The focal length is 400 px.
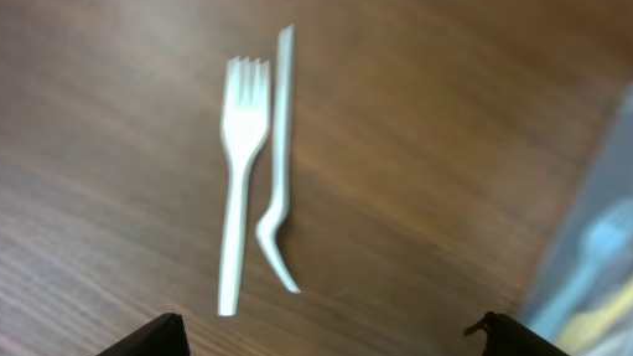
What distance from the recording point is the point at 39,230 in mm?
263

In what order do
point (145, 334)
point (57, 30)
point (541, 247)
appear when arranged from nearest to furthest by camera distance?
point (145, 334) → point (57, 30) → point (541, 247)

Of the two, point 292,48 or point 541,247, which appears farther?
point 541,247

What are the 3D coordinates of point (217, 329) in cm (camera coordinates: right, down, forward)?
(-6.7, 10.3, 27.5)

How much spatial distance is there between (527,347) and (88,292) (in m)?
0.275

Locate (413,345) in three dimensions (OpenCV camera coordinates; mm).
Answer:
(70, 122, 284)

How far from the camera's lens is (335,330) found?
280mm

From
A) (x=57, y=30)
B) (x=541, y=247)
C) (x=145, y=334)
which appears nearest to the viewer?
(x=145, y=334)

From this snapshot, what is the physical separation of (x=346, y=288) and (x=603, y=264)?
19.7 cm

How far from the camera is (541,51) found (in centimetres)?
27.2

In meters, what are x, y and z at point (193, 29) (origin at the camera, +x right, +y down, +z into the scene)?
(-0.076, -0.093, 0.259)

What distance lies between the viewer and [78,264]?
266 millimetres

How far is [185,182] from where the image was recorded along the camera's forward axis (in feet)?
0.872

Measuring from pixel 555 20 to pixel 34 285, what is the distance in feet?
1.283

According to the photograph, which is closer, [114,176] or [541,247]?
[114,176]

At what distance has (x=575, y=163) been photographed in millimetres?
280

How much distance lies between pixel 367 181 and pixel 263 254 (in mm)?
86

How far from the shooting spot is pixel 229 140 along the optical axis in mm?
263

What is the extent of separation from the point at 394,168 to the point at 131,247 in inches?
7.14

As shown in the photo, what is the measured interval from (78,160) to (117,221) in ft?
0.146

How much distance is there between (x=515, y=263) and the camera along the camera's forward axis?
28.4 cm

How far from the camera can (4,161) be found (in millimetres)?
258

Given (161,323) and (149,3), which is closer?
(161,323)
